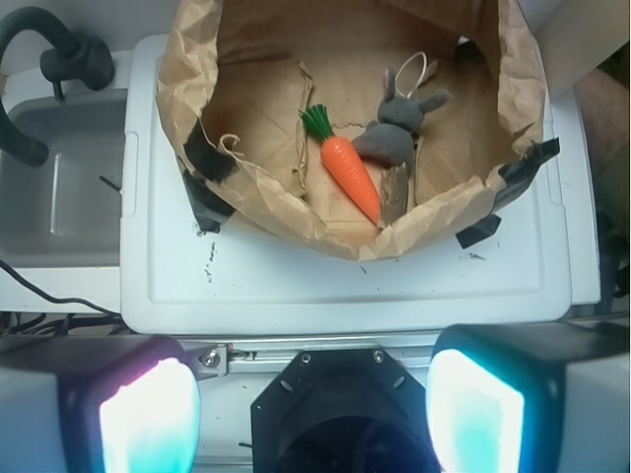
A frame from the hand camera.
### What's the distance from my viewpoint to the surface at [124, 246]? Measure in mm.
301 mm

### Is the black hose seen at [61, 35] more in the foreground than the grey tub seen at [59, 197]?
yes

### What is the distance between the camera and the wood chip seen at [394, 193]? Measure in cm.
27.6 cm

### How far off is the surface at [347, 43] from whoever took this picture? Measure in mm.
300 mm

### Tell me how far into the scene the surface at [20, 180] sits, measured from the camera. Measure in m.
0.370 m

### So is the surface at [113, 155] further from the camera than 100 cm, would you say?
no

